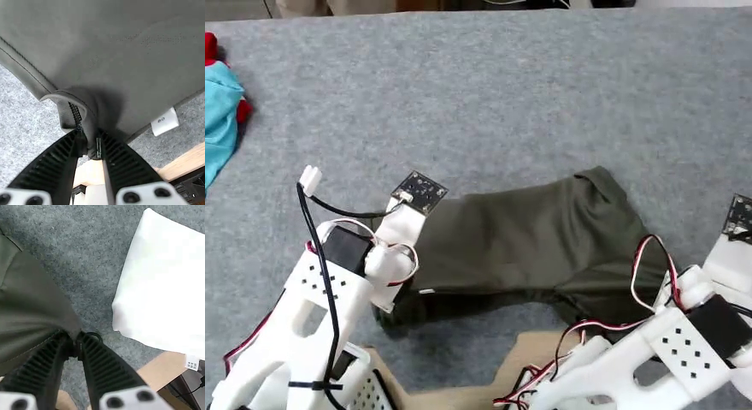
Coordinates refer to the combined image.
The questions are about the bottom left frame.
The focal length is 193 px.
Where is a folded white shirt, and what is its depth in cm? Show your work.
Position in the image: (172, 281)
Edges: (162, 349), (197, 232)
Apparent size = sqrt((197 - 162)**2 + (349 - 232)**2) = 122 px
Physical size ~ 14.7 cm
Distance from the camera = focal length * physical size / apparent size = 193 * 14.7 / 122 = 23.3 cm
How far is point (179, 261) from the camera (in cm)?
23.1
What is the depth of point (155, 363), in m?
0.242
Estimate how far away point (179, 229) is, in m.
0.229
